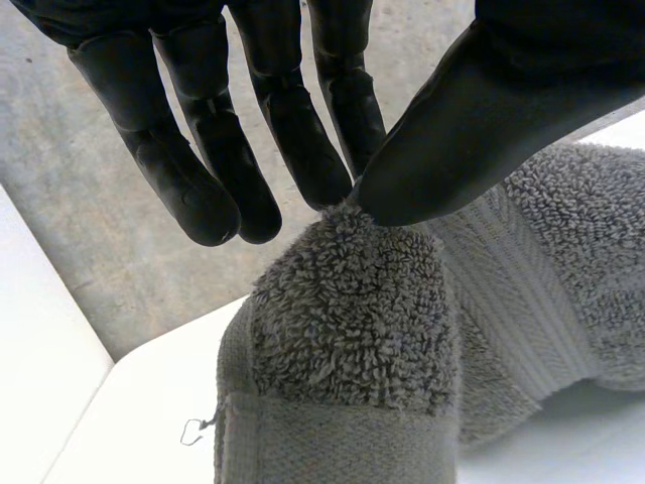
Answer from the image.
Prompt: Range to point (43,113)? A rough figure will do. Tell me briefly.
Response: Estimated at 60 cm.

Prompt: in the picture how much farther away point (164,354) is than point (45,414)
A rough figure will do. Tell me briefly.
Response: Looks like 14 cm.

Prompt: What's the distance between point (79,223) and point (48,59)? A rough figure will do. Tell me briefly.
Response: Around 25 cm, point to point.

Prompt: Camera distance of point (48,59)? A rough figure will do. Tell me briefly.
Response: Point (48,59) sits about 58 cm away.

Prompt: Please determine how far apart point (43,113) and point (8,134) are. A rough figure will do. Tell me briefly.
Response: The distance is about 6 cm.

Prompt: how far away is point (79,223) from the camera in this shot
A rough figure will do. Tell me briefly.
Response: Depth: 64 cm.

Prompt: Find the depth of point (70,129). A rough figure will do. Tell me briefly.
Response: Around 61 cm.

Prompt: Checking: how far is point (8,134) from my camera right now? A rough figure will do. Tell me briefly.
Response: It's about 59 cm away.

